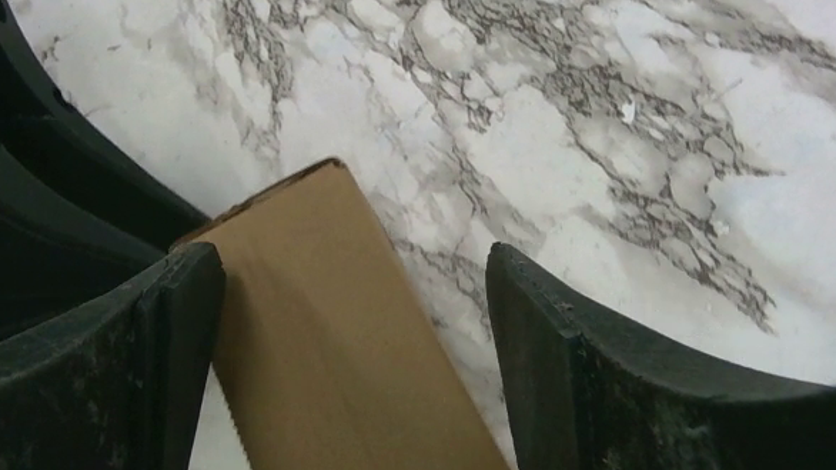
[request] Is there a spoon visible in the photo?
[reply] No, there is no spoon in view.
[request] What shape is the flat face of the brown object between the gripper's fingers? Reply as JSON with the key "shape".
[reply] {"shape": "rectangle"}
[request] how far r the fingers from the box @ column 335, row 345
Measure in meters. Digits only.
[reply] 0.021
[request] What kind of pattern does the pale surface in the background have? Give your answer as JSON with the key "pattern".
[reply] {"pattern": "marbled, with grey veins"}
